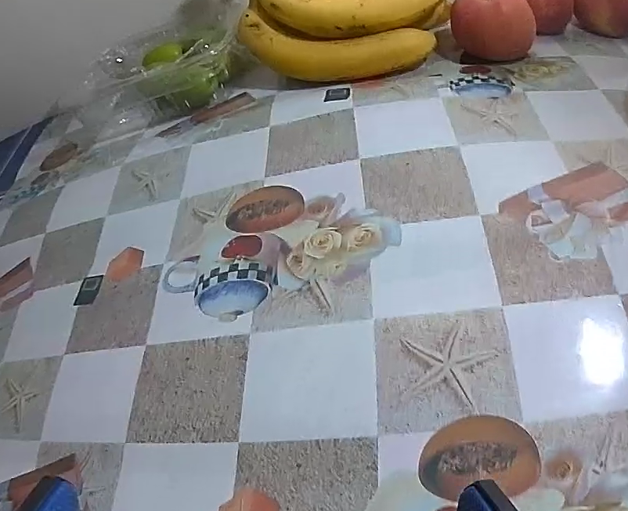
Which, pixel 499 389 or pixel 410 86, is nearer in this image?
pixel 499 389

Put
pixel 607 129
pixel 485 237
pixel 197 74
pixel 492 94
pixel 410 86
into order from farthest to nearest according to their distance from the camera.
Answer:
pixel 197 74 → pixel 410 86 → pixel 492 94 → pixel 607 129 → pixel 485 237

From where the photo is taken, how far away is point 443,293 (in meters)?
0.243

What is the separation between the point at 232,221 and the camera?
0.318 metres

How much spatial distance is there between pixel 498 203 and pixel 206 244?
18.5cm

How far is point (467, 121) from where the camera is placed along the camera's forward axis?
0.322m

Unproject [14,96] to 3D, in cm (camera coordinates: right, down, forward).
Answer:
(-39.5, -23.8, 54.3)

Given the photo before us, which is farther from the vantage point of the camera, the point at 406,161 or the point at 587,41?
the point at 587,41

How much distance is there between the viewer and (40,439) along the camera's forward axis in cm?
24.3

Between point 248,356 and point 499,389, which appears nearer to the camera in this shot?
point 499,389

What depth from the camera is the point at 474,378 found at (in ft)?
0.686

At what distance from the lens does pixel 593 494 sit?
15.9 centimetres

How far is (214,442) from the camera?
0.716ft

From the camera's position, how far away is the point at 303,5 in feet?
1.215

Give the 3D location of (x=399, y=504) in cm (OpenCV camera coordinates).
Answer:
(3.8, 10.1, 17.9)

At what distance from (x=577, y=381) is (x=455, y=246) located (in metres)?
0.099

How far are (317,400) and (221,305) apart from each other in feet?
0.283

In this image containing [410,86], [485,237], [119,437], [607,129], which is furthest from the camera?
[410,86]

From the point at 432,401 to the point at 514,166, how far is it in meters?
0.164

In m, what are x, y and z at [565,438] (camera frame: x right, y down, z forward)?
(0.112, 0.074, 0.179)

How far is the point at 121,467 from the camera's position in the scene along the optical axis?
21.9 centimetres

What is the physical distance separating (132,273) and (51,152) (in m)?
0.281

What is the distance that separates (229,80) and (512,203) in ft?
0.983
